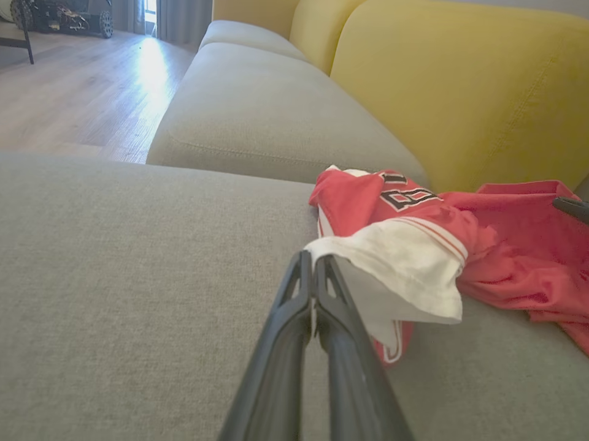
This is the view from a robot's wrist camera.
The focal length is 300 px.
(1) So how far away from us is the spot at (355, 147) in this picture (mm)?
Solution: 601 millimeters
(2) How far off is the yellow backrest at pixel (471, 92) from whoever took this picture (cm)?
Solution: 59.7 centimeters
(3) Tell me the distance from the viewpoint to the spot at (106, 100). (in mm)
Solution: 1466 millimeters
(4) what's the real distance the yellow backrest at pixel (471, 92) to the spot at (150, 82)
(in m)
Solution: 1.815 meters
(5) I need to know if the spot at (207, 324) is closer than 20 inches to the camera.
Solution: yes
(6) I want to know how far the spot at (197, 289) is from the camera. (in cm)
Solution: 20.3 centimeters
